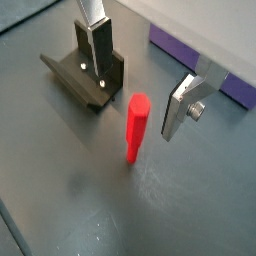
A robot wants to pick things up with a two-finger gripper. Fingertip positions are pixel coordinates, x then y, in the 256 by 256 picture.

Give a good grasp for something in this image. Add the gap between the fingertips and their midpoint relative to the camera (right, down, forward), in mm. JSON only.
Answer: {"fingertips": [[118, 121], [155, 131]], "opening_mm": 43, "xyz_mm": [13, -1, 179]}

